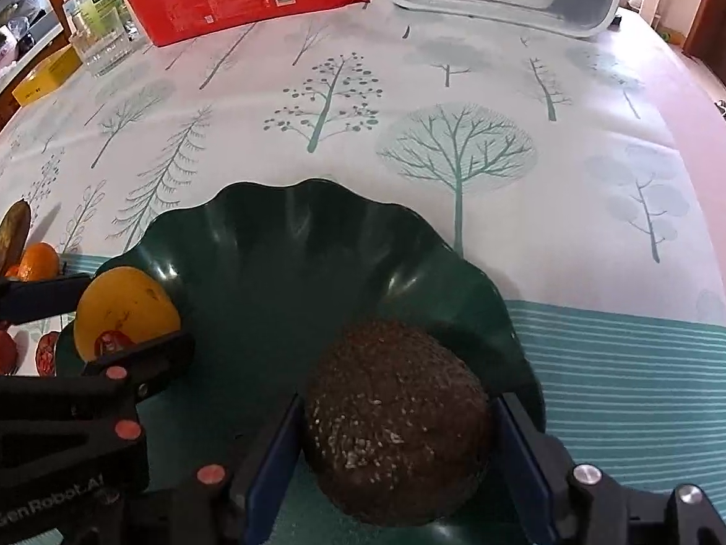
### If the image were flipped only top to bottom, which side of the rough brown avocado would the orange at [122, 300] be on, right or left?
left

### Picture a shutter sliding up over the image from the bottom. Which gets covered first: the orange at [122, 300] or the rough brown avocado?
the rough brown avocado

### If you nudge a selection box from the rough brown avocado to the orange at [122, 300] on this image using arrow keys, do you press left or right?
left

